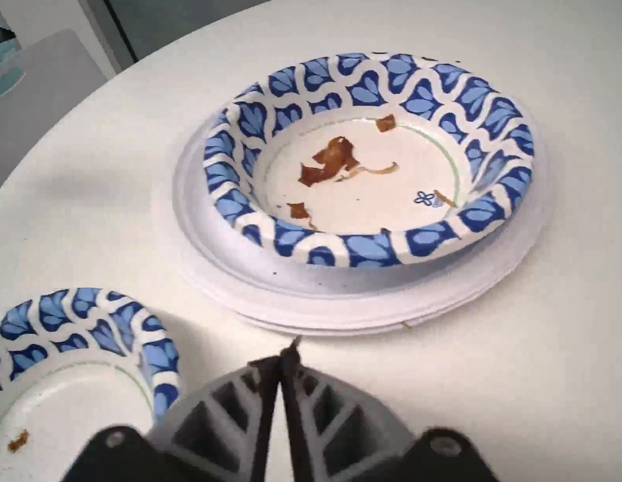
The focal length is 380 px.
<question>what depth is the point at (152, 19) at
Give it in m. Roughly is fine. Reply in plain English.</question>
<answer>The depth of the point at (152, 19) is 1.04 meters.</answer>
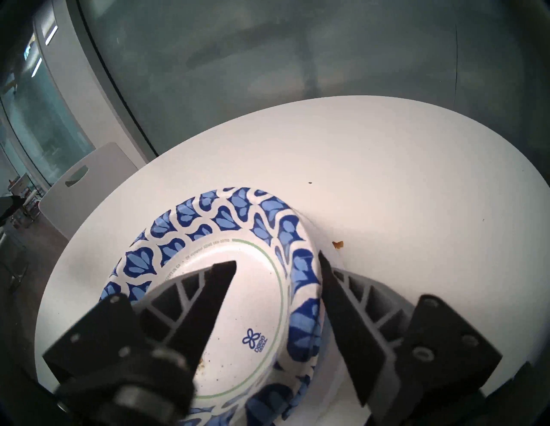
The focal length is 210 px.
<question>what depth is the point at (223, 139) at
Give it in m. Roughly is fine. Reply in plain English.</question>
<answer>The depth of the point at (223, 139) is 0.54 meters.</answer>
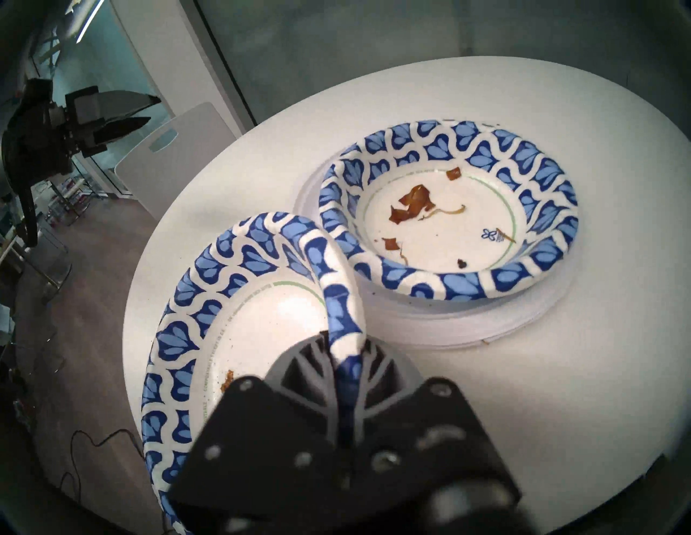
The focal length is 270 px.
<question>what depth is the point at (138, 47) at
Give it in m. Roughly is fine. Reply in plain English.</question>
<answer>The depth of the point at (138, 47) is 0.96 meters.</answer>
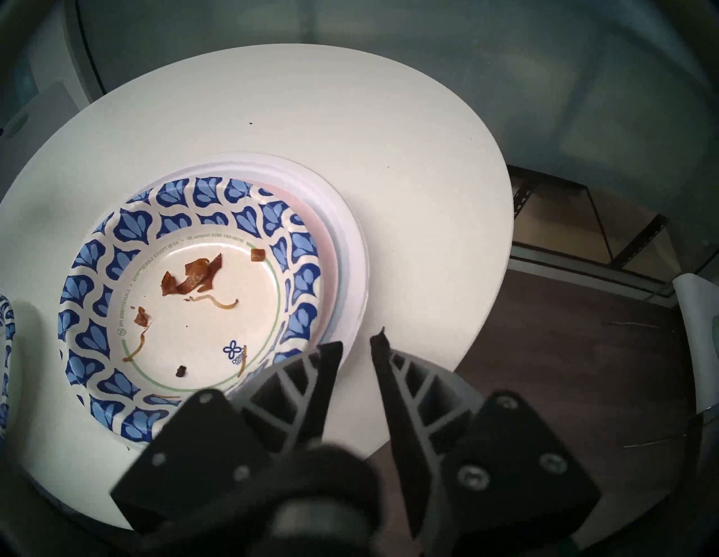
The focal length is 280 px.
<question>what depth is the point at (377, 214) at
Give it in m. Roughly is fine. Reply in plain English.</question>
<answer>The depth of the point at (377, 214) is 0.28 meters.</answer>
